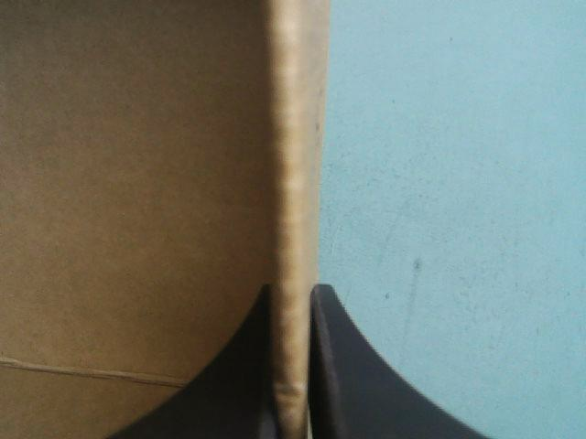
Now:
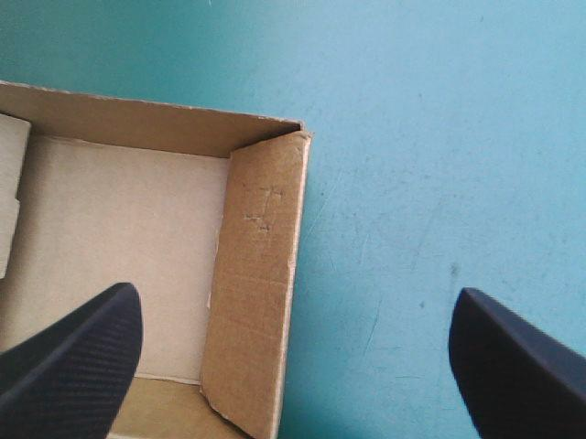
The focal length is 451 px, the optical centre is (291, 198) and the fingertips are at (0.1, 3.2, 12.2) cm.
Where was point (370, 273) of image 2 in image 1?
[340, 264]
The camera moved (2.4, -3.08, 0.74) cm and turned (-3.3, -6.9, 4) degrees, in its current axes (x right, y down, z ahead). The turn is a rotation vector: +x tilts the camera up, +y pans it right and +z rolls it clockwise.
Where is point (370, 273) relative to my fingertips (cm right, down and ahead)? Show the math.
Match in image 1: (340, 264)
Lens distortion: small
Without the rotation = (340, 264) rotated by (3.3, 6.9, -4) degrees = (399, 233)
Parallax in y = 233 - 273 = -40 px
Pixels from centre = 233 - 198 = 35 px
Depth = (focal length * move down - pixels from centre * move ahead) / parallax = (451 * (-3.08) - 35 * 0.74) / (-40) = (-1389.08 - 25.9) / (-40) = -1414.98 / (-40) = 35.4 cm
Right of the camera = (x - centre x) * depth / focal length = (370 - 291) * 35.4 / 451 = 6.2 cm
Down from the camera = (y - centre y) * depth / focal length = (273 - 198) * 35.4 / 451 = 5.9 cm
Offset = (right, down, depth) - fingertips = (6.2, 5.9, 35.4) - (0.1, 3.2, 12.2) = (6.1, 2.7, 23.2) cm
If I closed now, would that point be between the fingertips? no
